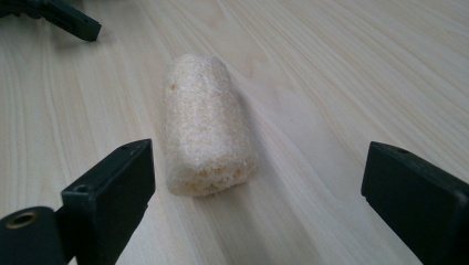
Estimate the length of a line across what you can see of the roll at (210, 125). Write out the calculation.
Physical size: about 8.5 cm
Endpoints: (210, 56), (210, 194)
Size in the image = 194 - 56 = 138 px
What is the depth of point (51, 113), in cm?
19.2
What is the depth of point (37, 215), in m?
0.052
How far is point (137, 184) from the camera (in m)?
0.075
